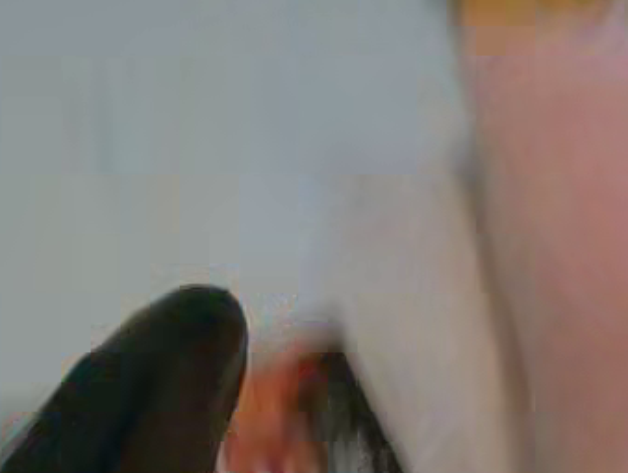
- Taking the spot at column 504, row 210 as the closer one, how much farther is the spot at column 321, row 76, in cm?
- 13.8 centimetres
- Taking the spot at column 89, row 101 as the closer one, how much farther is the spot at column 599, row 8, in cm?
- 15.7 centimetres
- Taking the spot at column 154, row 446 as the closer one, how much farther is the spot at column 217, row 381, in cm?
- 2.1 centimetres
- Along the viewing direction, how far away is the spot at column 586, row 314, in cm?
- 28.4 centimetres
